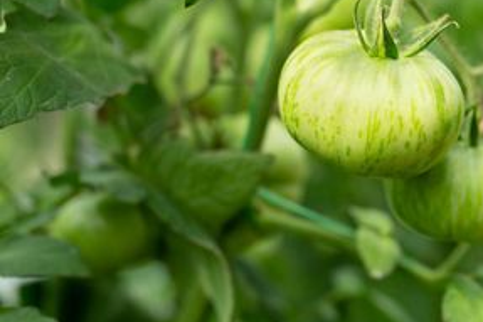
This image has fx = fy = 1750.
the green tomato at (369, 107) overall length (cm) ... 5.7
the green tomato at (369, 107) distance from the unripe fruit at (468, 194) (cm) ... 6.9
